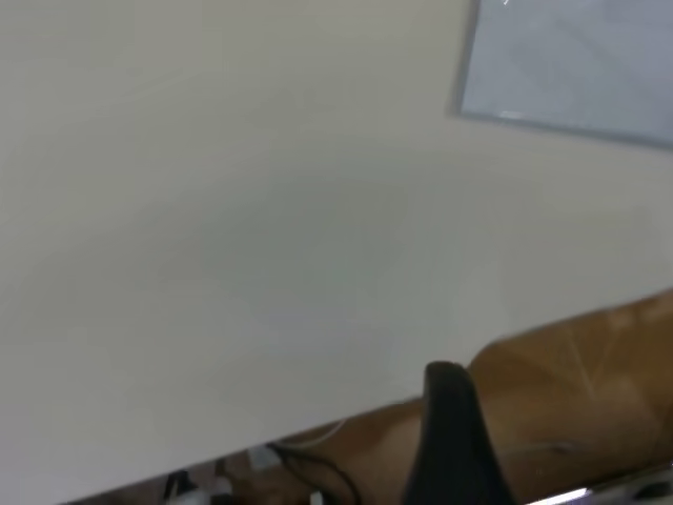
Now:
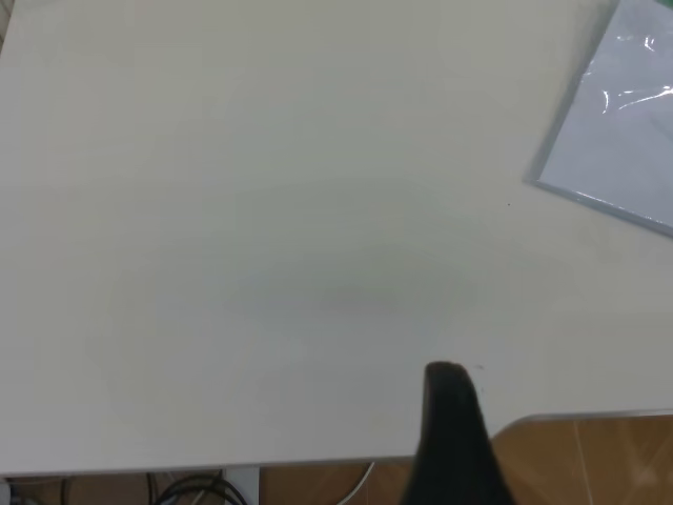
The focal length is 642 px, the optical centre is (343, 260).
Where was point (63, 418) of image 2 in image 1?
[73, 453]
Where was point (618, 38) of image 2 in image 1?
out of view
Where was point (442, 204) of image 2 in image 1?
[375, 157]
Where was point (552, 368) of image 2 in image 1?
[509, 292]
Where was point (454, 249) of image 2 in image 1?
[397, 200]
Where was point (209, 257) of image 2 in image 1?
[165, 266]
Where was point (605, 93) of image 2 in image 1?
[508, 1]
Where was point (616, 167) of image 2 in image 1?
[533, 78]
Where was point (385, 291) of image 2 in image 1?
[341, 258]
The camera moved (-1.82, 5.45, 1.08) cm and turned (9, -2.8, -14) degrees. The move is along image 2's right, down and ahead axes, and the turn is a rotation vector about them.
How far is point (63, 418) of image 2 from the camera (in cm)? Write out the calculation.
Match in image 1: (73, 453)
Lens distortion: small
With the camera's turn undone = (73, 453) rotated by (-9, 2.8, 14) degrees = (44, 491)
Parallax in y = 491 − 418 = 73 px
Pixels from centre = 491 − 260 = 231 px
Depth = (focal length × move down − pixels from centre × move ahead) / parallax = (642 × 5.45 − 231 × 1.08) / 73 = (3498.9 − 249.48) / 73 = 3249.42 / 73 = 44.5 cm
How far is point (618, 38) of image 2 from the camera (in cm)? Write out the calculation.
Match in image 1: out of view, so can't triangulate
Depth by eye ≈ 58.3 cm
